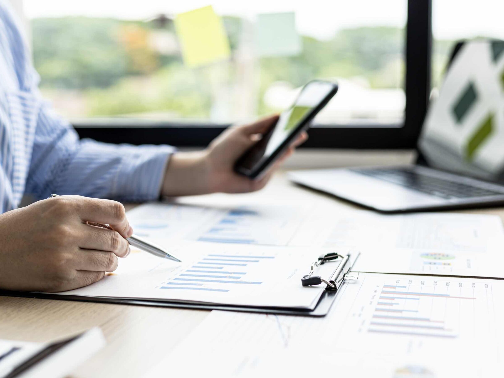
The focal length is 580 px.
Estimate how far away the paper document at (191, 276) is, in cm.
58.2
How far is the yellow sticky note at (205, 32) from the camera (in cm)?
137.8
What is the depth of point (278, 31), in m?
1.375
